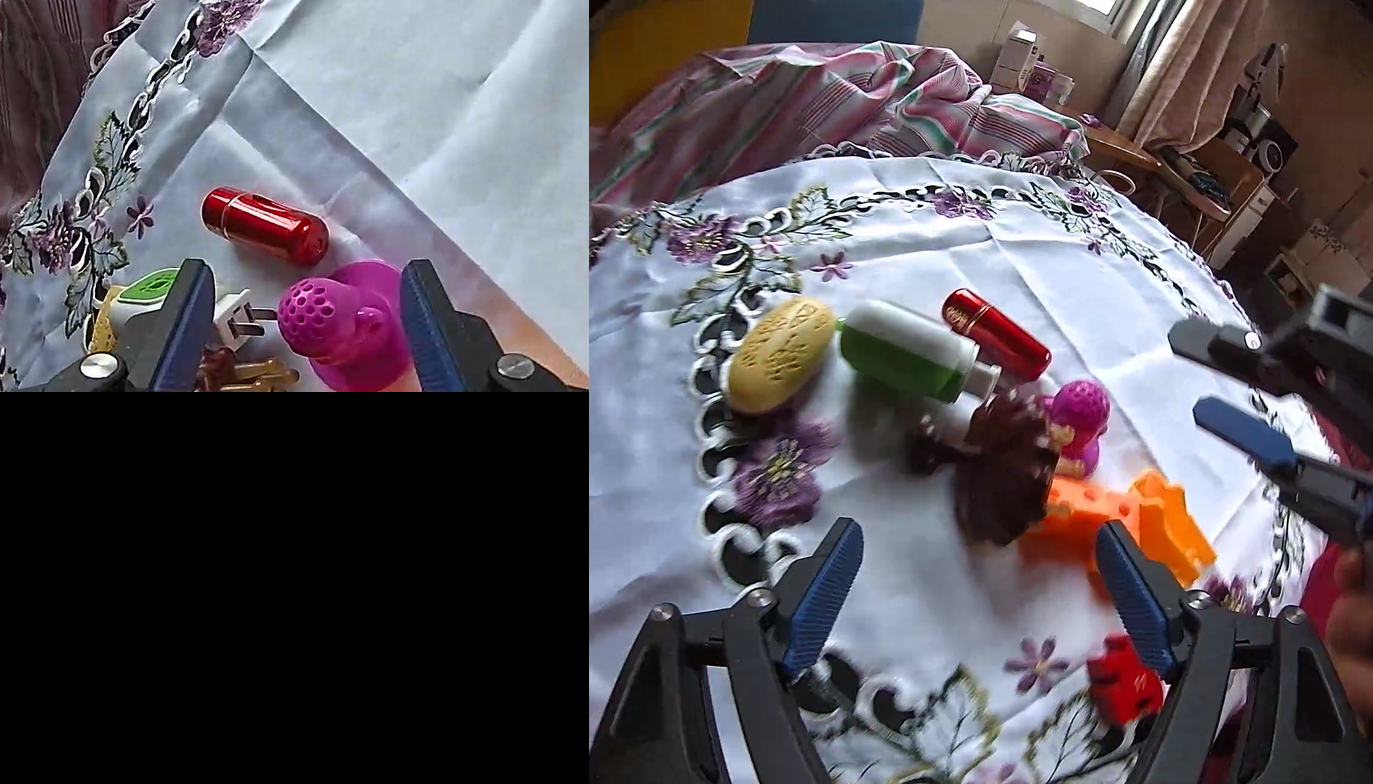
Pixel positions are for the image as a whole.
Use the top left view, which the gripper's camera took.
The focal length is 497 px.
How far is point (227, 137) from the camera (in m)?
0.295
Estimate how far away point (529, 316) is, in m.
0.153
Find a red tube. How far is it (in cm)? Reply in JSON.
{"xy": [265, 224], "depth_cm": 22.2}
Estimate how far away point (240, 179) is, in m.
0.275
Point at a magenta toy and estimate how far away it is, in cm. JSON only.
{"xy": [346, 330], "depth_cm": 16.5}
